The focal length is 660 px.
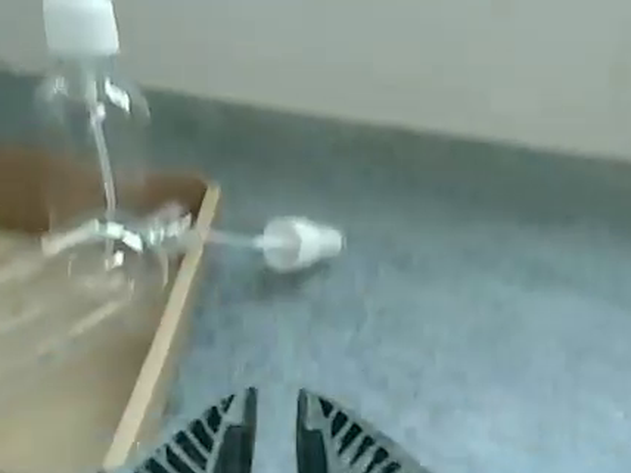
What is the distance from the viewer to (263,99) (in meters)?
0.443

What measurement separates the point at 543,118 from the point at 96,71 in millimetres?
324

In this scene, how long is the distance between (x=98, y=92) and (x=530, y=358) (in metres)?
0.201

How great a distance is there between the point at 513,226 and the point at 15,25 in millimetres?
328

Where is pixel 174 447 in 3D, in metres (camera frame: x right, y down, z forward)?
(-0.023, 0.034, 0.105)

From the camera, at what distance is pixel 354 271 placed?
0.312 metres

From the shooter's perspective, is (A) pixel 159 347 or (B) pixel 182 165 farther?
(B) pixel 182 165

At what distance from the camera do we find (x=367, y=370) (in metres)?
0.262

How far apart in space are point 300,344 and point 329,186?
12.5 centimetres

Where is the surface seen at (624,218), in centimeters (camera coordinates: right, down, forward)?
(18.0, -1.0, 38.9)

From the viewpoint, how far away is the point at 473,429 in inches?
9.66

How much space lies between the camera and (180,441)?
0.109m

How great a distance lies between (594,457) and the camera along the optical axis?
244mm

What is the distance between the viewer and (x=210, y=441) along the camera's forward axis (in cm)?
11.0

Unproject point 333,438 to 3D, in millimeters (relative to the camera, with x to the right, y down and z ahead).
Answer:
(3, 34, 109)

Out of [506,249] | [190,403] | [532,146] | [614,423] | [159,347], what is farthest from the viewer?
[532,146]

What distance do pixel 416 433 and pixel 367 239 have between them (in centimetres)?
11.9

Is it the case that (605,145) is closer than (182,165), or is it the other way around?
(182,165)

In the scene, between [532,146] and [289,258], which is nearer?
[289,258]

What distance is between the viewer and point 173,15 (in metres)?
0.423

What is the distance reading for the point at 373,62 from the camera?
1.439 feet

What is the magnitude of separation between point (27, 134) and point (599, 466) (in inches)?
12.62

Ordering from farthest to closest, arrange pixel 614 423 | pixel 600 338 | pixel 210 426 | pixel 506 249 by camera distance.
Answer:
pixel 506 249, pixel 600 338, pixel 614 423, pixel 210 426
